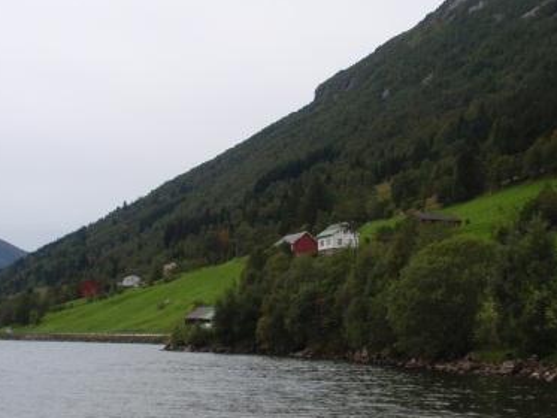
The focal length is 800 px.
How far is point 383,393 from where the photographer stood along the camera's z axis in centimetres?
6690

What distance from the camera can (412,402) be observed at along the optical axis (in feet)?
196

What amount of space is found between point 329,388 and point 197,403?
14814 mm

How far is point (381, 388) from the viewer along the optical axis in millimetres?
71059

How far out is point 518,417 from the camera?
1973 inches

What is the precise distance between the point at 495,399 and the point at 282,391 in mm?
18724

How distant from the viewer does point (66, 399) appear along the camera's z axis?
67348 mm

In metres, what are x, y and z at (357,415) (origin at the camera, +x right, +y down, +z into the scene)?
(5.29, 13.83, 52.66)

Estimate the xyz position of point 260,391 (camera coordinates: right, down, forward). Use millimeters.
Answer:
(-1583, 16283, 70383)

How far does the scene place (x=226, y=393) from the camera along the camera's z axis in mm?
69770

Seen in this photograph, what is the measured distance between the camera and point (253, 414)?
180 feet

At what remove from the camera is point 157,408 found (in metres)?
59.7

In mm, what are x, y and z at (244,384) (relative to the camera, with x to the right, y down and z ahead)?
(-3387, 17394, 78446)

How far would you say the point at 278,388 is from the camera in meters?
72.8
